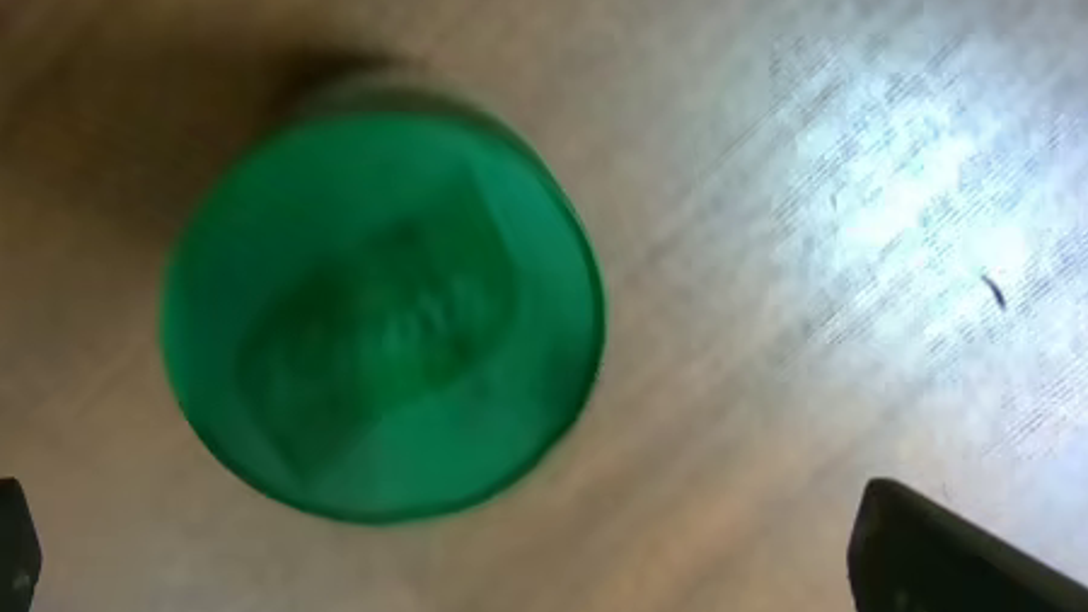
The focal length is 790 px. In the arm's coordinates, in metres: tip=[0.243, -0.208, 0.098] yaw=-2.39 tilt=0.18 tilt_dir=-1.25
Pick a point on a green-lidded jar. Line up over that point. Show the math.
Green-lidded jar: pixel (380, 325)
Going straight down, the gripper lands at: (439, 421)
Gap right in the picture ~ -0.009 m
Gap up in the picture ~ 0.015 m
Picture right, in the arm's axes = (cos(yaw), sin(yaw)) = (cos(-2.39), sin(-2.39)) = (-0.731, -0.683)
Picture up, in the arm's axes = (-sin(yaw), cos(yaw)) = (0.683, -0.731)
Move = gap right * picture right + gap up * picture up = -0.009 * (-0.731, -0.683) + 0.015 * (0.683, -0.731) = (0.017, -0.005) m
Target = tip + move = (0.243, -0.208) + (0.017, -0.005) = (0.260, -0.213) m
Distance to move = sqrt(0.017**2 + (-0.005)**2) = 0.018 m
Lined up before moving (within 0.02 m)? 0.018 < 0.02, so yes
